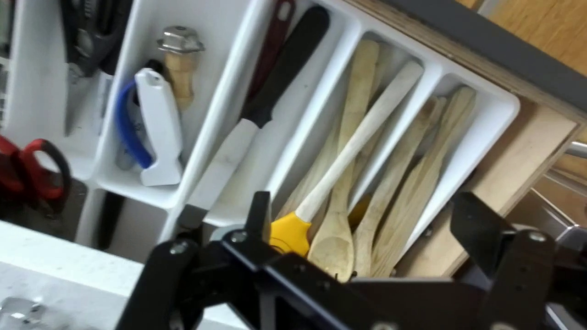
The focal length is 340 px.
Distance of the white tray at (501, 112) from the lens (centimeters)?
36.6
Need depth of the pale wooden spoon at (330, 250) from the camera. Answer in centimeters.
40.7
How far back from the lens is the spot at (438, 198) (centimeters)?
39.8
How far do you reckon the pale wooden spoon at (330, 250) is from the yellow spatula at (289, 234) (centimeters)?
5.7
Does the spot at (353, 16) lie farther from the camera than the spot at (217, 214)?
no
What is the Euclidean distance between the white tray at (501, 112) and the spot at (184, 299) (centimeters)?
38.7
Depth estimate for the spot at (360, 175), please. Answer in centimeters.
39.4
